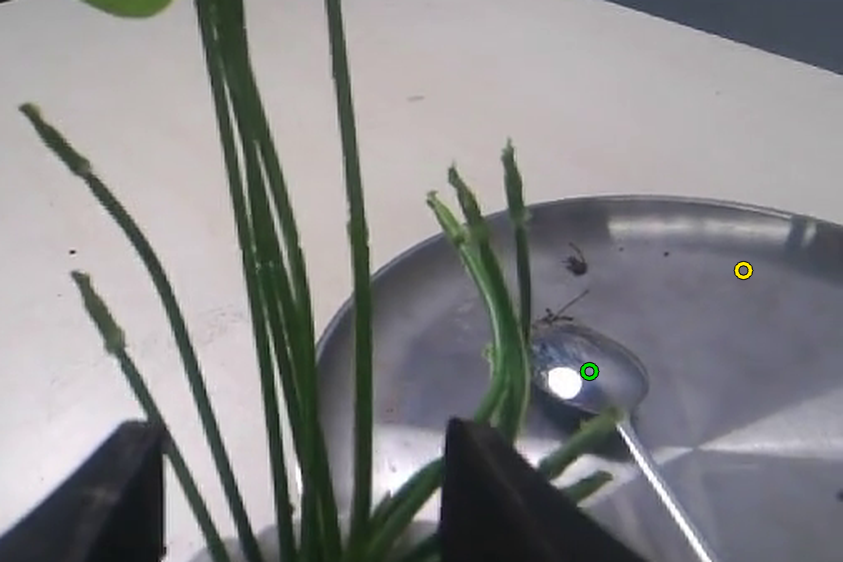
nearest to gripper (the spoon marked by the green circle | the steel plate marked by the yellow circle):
The spoon.
